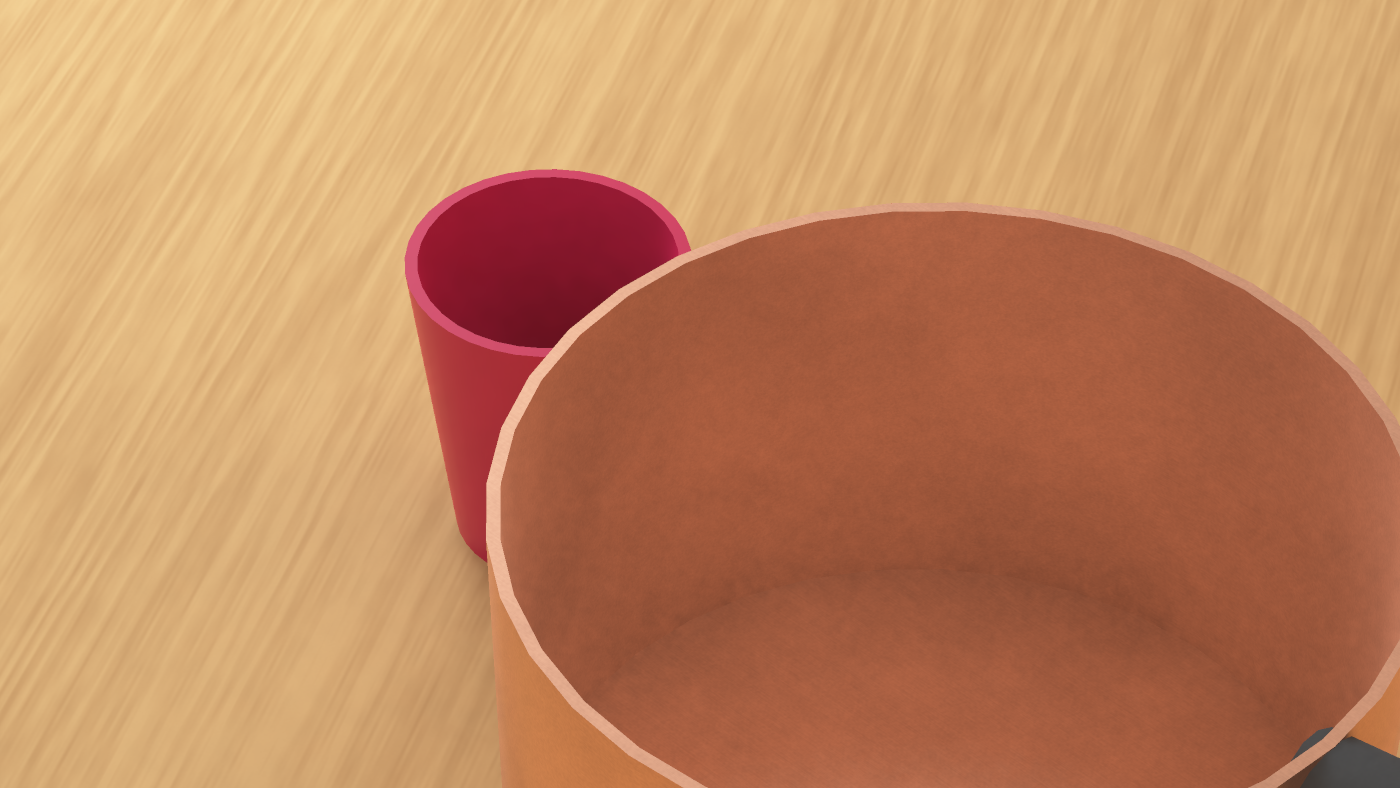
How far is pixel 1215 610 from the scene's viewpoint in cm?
108.3

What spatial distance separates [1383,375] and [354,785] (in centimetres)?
29.3

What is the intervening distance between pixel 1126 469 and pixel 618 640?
0.126 metres

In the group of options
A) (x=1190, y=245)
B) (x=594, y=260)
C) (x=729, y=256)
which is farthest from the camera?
(x=1190, y=245)

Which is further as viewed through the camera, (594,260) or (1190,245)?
(1190,245)

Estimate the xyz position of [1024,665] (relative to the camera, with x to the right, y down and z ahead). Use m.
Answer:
(0.077, 0.064, 1.091)

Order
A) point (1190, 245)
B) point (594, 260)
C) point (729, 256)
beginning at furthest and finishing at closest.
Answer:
1. point (1190, 245)
2. point (594, 260)
3. point (729, 256)

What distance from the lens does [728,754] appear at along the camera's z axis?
1.068 m

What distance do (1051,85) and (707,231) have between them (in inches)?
4.47

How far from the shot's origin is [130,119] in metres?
1.245

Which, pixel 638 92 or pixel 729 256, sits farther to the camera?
pixel 638 92

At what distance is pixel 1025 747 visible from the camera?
3.514 ft

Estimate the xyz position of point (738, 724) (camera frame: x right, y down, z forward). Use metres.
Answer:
(0.009, 0.077, 1.076)

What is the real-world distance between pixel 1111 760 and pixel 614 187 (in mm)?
180

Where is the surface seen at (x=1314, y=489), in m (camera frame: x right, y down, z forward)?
(0.138, 0.021, 1.031)

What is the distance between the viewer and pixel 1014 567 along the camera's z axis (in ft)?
3.644

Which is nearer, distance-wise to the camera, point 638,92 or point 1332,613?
point 1332,613

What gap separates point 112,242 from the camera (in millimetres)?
1207

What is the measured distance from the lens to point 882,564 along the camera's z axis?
1113 millimetres

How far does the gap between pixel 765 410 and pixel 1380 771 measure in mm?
210

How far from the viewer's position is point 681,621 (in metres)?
1.099

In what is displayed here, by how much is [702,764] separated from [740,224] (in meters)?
0.199

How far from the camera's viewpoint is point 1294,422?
1.029 m
